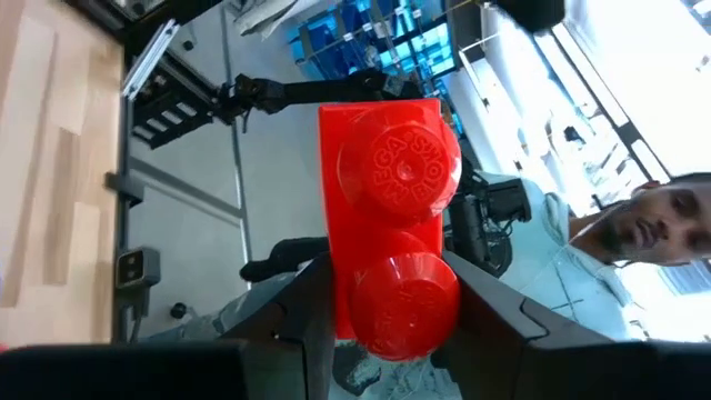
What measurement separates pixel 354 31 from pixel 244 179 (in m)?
3.013

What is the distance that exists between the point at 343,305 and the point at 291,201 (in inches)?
120.13

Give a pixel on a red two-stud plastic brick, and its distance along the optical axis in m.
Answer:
(391, 211), 0.077 m

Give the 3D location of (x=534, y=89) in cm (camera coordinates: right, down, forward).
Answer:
(193.6, -124.4, 390.9)

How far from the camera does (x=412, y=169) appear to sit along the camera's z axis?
7.5 centimetres

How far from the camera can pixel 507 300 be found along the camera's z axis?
2.85 inches

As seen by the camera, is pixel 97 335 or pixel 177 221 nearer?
pixel 97 335

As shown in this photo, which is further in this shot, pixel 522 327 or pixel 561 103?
pixel 561 103

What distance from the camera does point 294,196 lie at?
126.22 inches

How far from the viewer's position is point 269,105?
811mm

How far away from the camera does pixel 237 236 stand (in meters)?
2.193

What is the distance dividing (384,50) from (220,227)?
149.18 inches

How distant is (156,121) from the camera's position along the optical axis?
77.6 centimetres

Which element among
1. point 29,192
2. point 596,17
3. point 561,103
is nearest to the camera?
point 29,192

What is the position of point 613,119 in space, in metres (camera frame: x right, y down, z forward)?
(1.645, -0.538, 2.288)

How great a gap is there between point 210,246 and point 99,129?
1.520 metres

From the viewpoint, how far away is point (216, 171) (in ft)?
7.376

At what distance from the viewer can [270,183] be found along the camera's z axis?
9.360 ft
